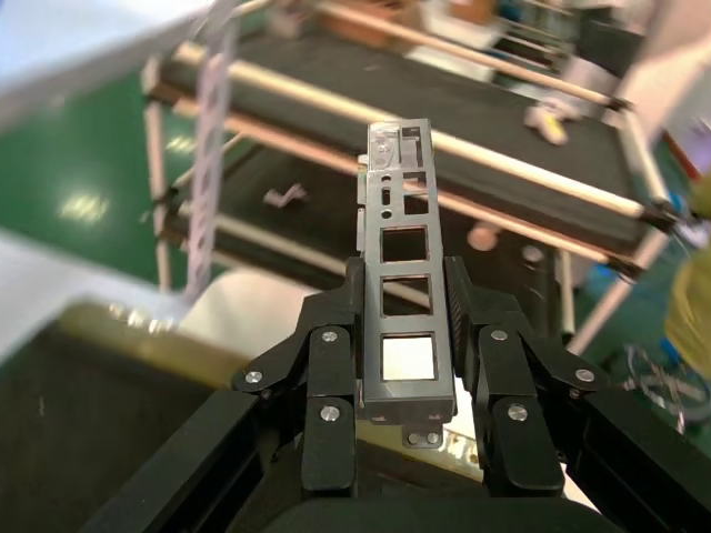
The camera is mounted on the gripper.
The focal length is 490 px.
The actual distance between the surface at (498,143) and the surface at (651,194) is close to 38.3 cm.
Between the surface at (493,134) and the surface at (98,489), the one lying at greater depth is the surface at (493,134).
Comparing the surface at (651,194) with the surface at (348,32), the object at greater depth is the surface at (348,32).
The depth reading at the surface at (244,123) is 100.4 cm.
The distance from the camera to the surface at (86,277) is 67.5 cm.
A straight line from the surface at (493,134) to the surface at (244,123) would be 58.8 cm long.
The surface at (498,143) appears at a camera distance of 112.6 cm.
